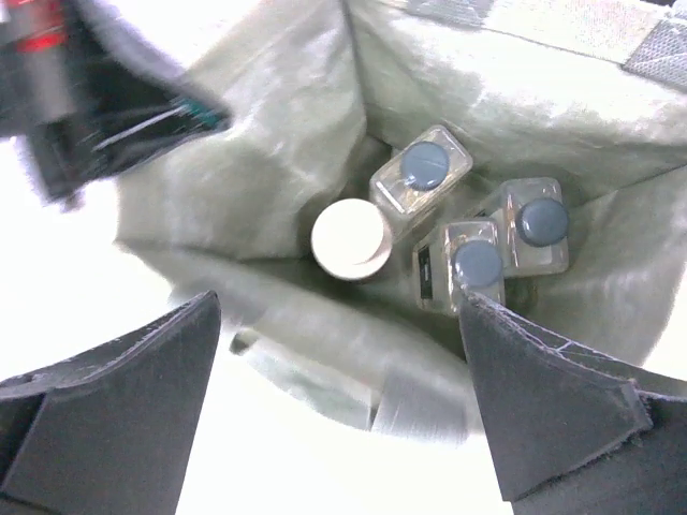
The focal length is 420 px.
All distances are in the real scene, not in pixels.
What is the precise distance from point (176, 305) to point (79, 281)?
0.371 m

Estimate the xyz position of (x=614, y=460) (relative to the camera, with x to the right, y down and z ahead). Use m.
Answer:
(0.043, 0.032, 0.067)

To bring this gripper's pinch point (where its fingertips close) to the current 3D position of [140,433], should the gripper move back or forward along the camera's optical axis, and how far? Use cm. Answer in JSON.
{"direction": "back", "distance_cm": 5.8}

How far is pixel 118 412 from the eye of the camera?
0.270ft

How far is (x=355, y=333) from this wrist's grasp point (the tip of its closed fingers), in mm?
80

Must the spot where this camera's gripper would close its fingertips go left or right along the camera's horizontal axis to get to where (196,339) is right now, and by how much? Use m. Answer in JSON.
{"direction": "left", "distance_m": 0.042}

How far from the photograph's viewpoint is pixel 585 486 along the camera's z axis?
0.248 feet

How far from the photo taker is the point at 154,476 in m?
0.098

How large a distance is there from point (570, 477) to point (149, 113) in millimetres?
215

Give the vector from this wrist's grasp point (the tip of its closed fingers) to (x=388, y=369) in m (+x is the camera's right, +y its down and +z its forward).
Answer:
(0.023, 0.036, 0.050)

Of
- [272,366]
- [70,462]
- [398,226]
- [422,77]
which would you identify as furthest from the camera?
[398,226]

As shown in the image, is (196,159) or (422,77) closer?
(196,159)

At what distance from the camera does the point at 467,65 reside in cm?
26.1

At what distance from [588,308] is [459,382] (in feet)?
0.413

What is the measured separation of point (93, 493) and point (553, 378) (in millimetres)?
92

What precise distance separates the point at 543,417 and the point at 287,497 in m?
0.448

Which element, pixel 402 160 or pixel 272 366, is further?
pixel 402 160

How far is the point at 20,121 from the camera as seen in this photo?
14.4 centimetres

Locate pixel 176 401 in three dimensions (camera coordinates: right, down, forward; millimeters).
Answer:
(-44, 38, 111)

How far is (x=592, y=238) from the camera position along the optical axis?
314 mm

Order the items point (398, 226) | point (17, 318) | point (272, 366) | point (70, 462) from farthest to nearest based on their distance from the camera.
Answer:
point (17, 318), point (398, 226), point (272, 366), point (70, 462)

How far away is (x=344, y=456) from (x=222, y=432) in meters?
0.139

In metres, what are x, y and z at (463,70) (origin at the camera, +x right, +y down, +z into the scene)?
(0.076, -0.120, 0.265)

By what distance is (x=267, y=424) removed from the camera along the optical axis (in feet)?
1.535

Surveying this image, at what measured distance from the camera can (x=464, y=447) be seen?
6.64 inches

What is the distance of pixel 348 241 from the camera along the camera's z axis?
0.327 m

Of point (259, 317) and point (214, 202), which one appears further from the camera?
point (214, 202)
